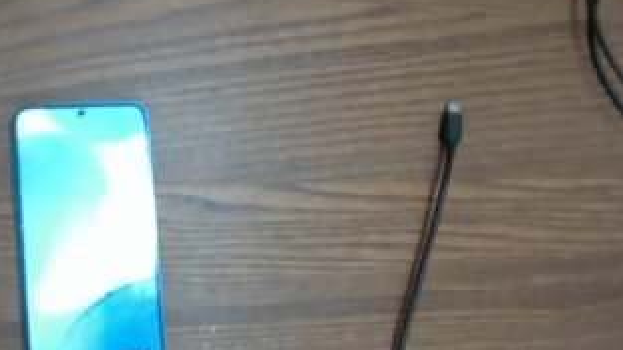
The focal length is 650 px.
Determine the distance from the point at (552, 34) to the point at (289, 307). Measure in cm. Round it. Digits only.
28
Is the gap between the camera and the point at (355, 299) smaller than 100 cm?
Yep.
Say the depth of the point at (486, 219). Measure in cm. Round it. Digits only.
46
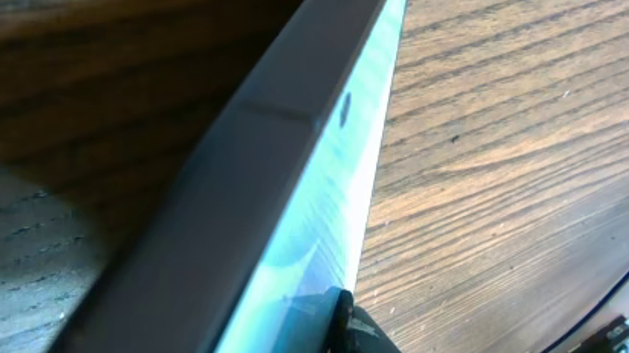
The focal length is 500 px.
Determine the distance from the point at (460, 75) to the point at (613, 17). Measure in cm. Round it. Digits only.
5
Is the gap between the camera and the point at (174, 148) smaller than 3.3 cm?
Nope.
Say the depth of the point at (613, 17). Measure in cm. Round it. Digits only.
13
